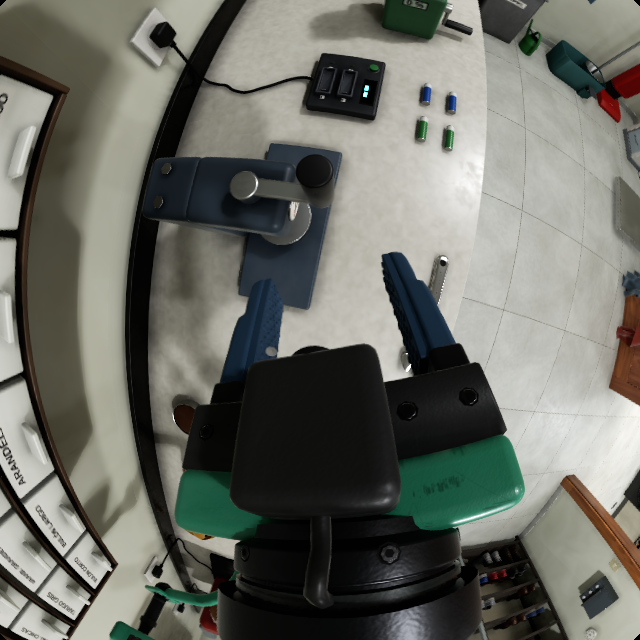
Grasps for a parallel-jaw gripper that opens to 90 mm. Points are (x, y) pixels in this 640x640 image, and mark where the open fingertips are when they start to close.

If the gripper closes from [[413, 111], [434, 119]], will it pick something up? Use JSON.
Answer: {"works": false, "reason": "misses"}

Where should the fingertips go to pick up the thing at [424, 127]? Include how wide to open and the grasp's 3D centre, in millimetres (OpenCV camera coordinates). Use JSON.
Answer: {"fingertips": [[411, 127], [432, 133]], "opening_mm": 38, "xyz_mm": [175, -324, 360]}

